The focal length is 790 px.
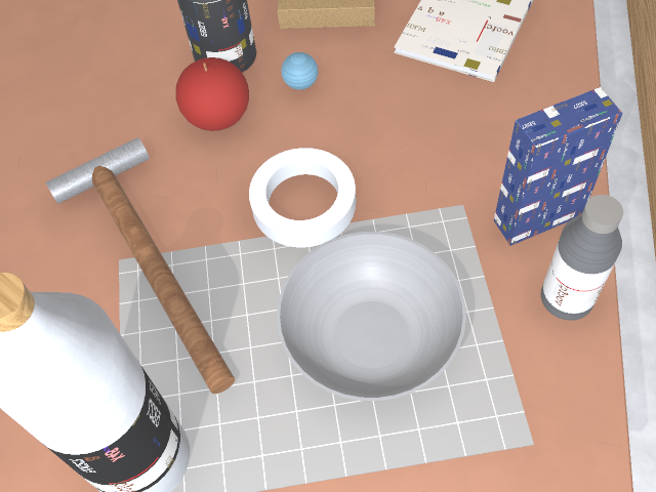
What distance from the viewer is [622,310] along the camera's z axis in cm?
149.5

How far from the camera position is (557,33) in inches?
37.59

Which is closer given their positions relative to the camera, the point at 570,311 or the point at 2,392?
the point at 2,392

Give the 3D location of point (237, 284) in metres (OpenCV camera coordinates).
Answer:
(-0.092, 0.039, 0.798)

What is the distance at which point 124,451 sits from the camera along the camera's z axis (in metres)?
0.580

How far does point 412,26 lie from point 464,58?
82mm

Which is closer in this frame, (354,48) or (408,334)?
(408,334)

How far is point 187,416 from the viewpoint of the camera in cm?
72.9

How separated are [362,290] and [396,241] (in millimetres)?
62

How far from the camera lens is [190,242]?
830mm

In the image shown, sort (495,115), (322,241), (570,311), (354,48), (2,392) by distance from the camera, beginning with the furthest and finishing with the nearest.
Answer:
1. (354,48)
2. (495,115)
3. (322,241)
4. (570,311)
5. (2,392)

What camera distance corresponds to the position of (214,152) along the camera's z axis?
89.1 centimetres

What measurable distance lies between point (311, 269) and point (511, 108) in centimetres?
32.1

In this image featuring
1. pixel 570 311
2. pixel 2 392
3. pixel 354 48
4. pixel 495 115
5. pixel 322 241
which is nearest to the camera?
pixel 2 392

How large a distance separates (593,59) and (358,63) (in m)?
0.277

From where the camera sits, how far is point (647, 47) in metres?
1.709

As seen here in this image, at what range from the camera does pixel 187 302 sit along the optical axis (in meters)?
0.767

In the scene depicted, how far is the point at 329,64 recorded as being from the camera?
951mm

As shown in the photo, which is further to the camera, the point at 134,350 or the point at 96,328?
the point at 134,350

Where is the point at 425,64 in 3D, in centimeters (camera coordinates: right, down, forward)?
(11.7, -21.7, 94.2)

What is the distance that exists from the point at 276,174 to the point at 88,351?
0.390 m

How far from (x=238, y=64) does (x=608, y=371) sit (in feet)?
1.739

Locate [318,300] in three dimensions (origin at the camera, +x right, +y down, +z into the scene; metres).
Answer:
(-0.009, 0.053, 0.765)
